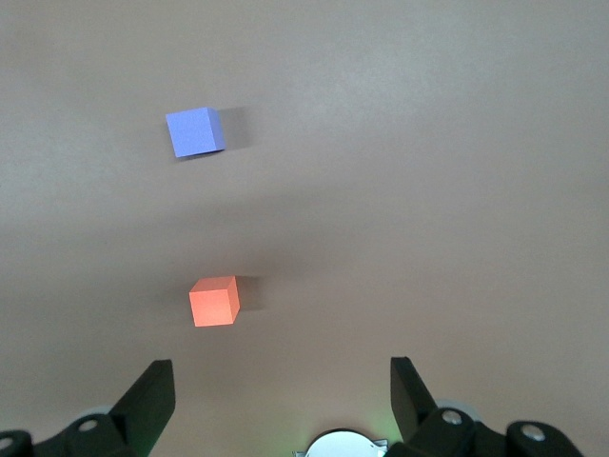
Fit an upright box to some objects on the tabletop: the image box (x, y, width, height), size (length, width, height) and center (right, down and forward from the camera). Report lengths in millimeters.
blue cube: [166, 108, 60, 49]; [66, 60, 61]; [-153, -141, 542] mm
orange cube: [189, 276, 51, 51]; [72, 66, 59]; [-142, 114, 608] mm

